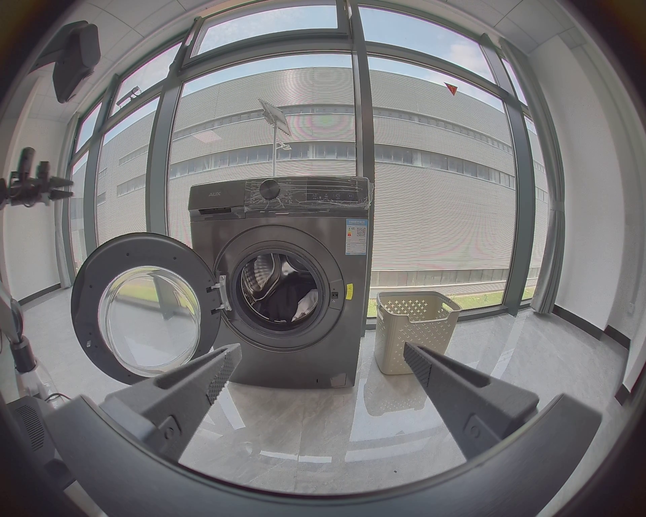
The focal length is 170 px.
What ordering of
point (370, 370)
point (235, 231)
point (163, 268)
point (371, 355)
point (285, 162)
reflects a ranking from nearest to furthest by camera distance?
point (163, 268) < point (235, 231) < point (370, 370) < point (371, 355) < point (285, 162)

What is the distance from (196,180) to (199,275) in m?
0.988

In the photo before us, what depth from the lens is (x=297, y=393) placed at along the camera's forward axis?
0.642 meters

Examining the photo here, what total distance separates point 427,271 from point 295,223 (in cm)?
103.1

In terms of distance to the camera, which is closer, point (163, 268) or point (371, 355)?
point (163, 268)

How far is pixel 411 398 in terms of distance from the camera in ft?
1.884

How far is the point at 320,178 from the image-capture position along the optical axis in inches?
19.51

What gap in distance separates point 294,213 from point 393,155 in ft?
2.883

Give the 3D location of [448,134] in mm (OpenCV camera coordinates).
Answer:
(910, -880, 917)

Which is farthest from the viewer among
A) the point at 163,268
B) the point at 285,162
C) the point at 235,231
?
the point at 285,162

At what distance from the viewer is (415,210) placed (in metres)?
1.025

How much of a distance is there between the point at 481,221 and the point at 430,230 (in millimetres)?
502

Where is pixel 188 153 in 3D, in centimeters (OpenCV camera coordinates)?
(-99.2, -77.6, 99.1)

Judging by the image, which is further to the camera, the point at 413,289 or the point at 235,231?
the point at 413,289

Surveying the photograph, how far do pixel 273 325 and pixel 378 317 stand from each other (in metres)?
0.479

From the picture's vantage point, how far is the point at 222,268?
1.786 ft

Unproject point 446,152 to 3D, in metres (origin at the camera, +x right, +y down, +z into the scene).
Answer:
(0.875, -0.734, 0.945)

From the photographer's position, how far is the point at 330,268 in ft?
1.805

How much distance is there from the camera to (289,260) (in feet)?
1.917

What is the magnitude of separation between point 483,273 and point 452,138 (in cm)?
107.4

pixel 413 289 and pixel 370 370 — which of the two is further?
pixel 413 289

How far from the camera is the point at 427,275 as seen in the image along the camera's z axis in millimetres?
1114

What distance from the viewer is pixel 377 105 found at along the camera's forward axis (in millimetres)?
892
